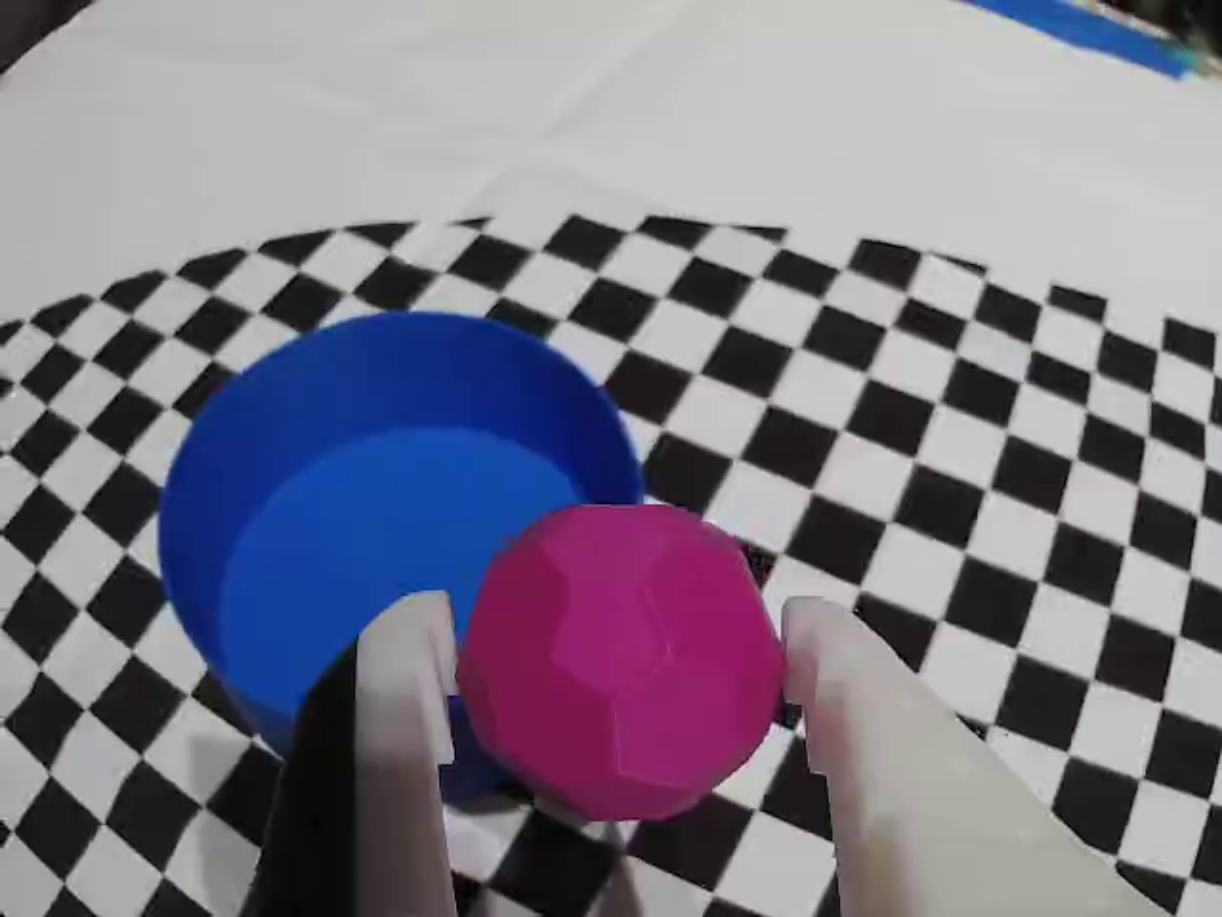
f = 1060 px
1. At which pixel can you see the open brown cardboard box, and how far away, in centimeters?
Open brown cardboard box not found
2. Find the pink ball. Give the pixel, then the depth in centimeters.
column 623, row 660, 10.9 cm
